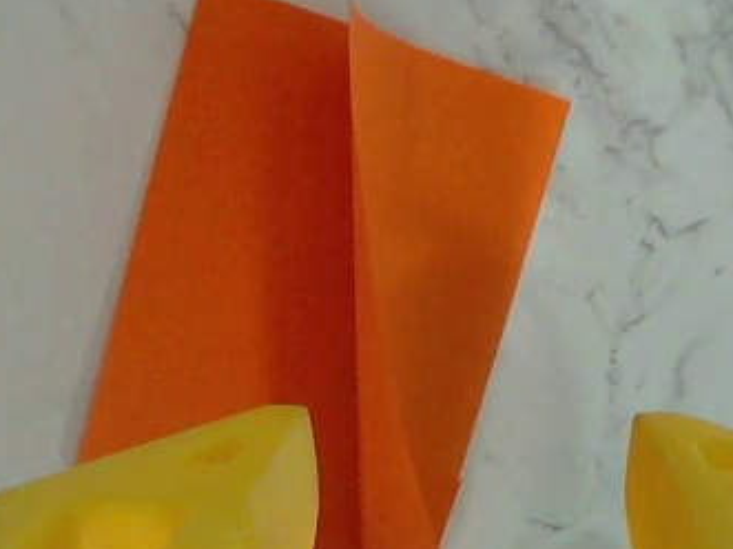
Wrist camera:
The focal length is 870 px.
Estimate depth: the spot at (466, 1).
It's roughly 18.4 cm from the lens.

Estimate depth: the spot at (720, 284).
It's roughly 26.9 cm from the lens.

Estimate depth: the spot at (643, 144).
It's roughly 22.9 cm from the lens.

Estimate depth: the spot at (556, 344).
It's roughly 23.4 cm from the lens.

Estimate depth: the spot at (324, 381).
It's roughly 19.5 cm from the lens.

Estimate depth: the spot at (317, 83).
It's roughly 17.1 cm from the lens.

